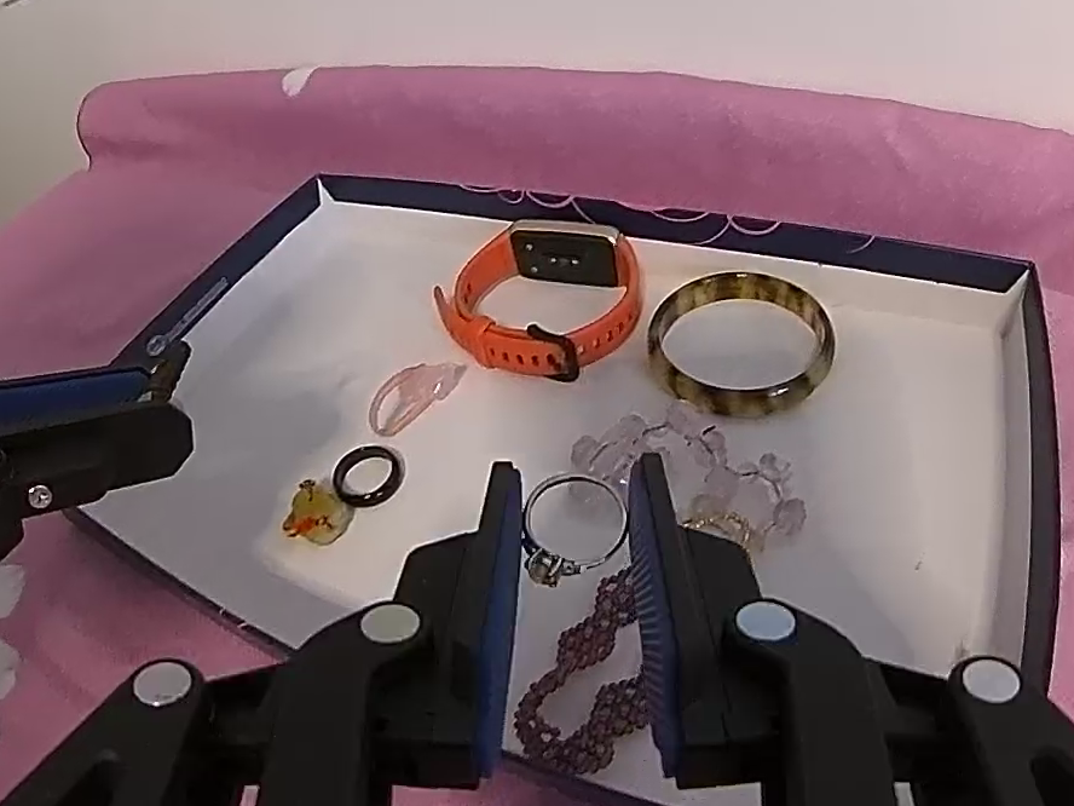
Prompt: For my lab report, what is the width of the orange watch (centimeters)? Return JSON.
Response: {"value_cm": 6.8}

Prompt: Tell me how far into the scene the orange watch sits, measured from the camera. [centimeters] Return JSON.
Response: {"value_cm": 27.5}

